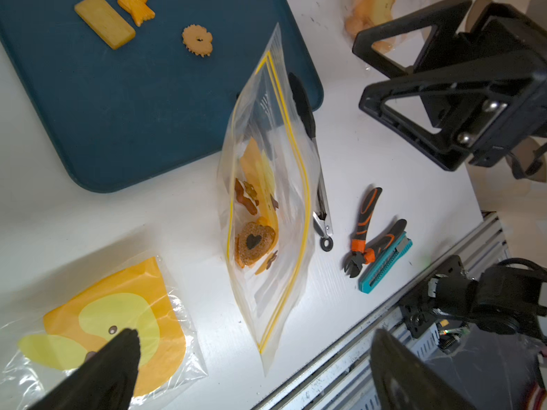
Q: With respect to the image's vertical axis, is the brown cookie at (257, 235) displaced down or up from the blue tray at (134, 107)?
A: Down
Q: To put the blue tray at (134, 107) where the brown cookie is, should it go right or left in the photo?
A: Right
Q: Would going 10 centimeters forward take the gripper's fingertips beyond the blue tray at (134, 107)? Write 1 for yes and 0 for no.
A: 0
